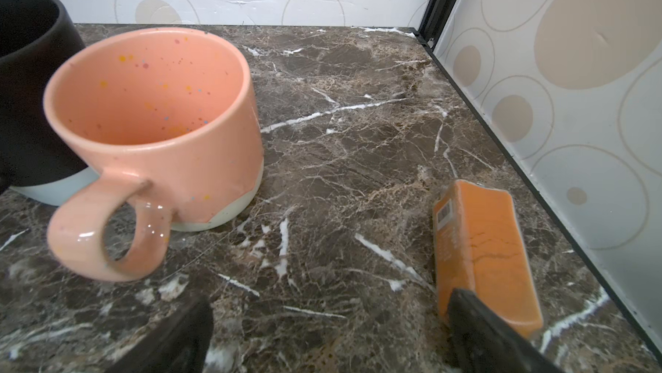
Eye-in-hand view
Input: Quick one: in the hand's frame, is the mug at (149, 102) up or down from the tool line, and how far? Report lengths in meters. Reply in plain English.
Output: The up/down move of the end effector in its own frame that lines it up with the mug at (149, 102) is 0.047 meters up.
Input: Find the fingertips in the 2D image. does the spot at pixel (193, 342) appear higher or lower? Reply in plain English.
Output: In the 2D image, the spot at pixel (193, 342) appears lower than the fingertips.
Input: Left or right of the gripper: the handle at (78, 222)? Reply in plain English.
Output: With the gripper as reference, the handle at (78, 222) sits to the left.
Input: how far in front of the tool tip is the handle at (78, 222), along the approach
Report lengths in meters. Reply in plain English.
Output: Along where the gripper points, the separation between its tips and the handle at (78, 222) is 0.011 meters.
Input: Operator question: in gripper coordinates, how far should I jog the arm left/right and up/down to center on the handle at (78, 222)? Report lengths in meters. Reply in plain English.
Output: To line the gripper up with the handle at (78, 222) in its own frame, it should move 0.092 meters left and 0.029 meters up.
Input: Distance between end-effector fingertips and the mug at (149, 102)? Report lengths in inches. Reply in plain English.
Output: The mug at (149, 102) lies roughly 6.5 inches from the fingertips.
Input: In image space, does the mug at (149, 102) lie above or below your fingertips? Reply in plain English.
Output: In the shot, the mug at (149, 102) is above the fingertips.
